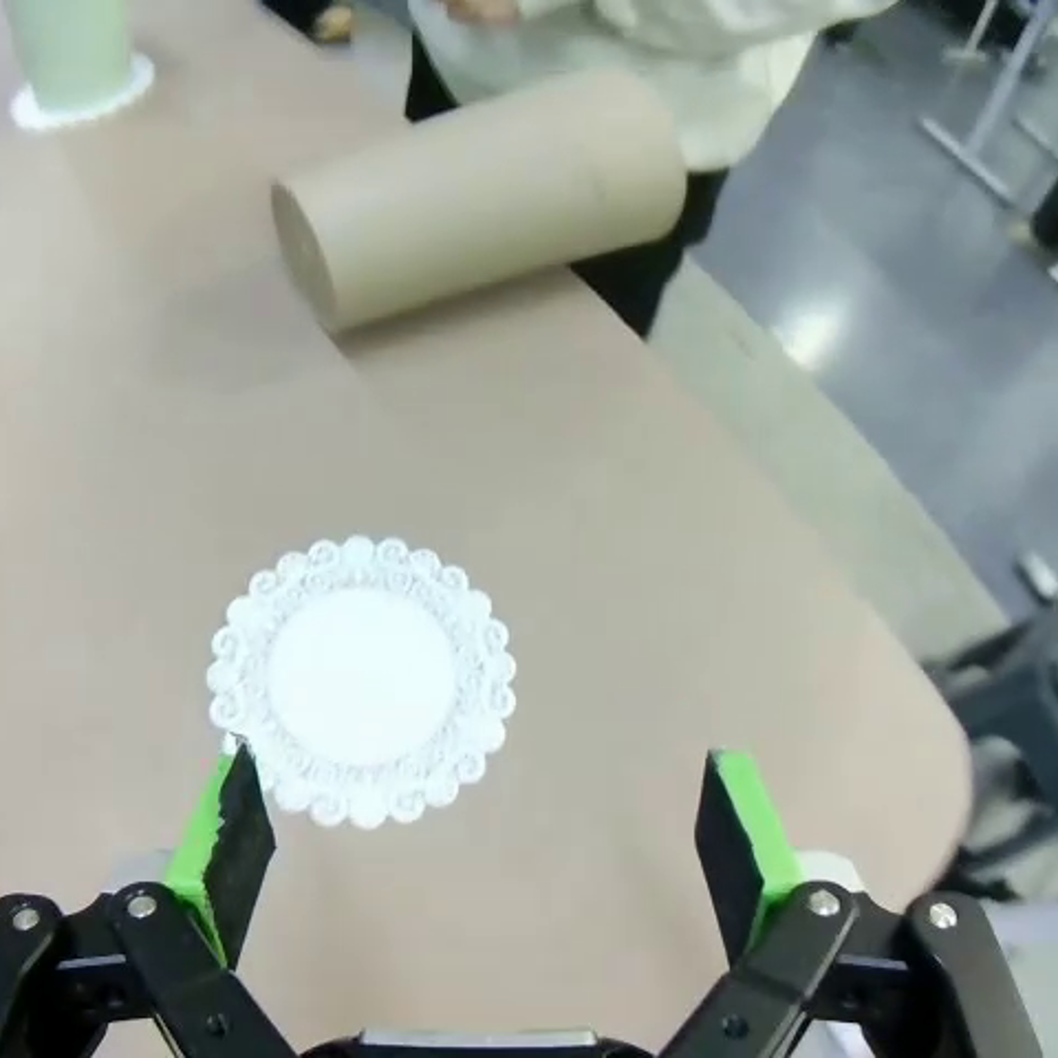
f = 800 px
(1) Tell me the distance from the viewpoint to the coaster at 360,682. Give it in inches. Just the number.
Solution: 9.9
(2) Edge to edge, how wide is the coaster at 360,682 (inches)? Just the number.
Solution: 3.8
